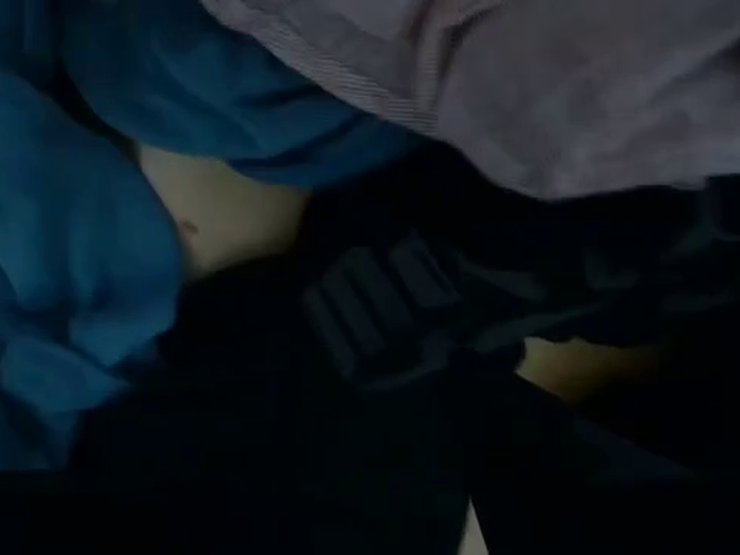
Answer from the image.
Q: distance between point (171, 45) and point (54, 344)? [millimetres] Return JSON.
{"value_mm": 94}
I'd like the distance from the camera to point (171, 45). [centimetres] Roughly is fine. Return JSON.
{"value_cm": 12}
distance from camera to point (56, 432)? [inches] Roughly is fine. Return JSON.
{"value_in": 6}
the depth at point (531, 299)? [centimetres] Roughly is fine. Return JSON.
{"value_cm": 14}
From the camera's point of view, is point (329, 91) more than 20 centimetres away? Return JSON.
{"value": false}
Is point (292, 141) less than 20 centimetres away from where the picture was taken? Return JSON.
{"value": true}
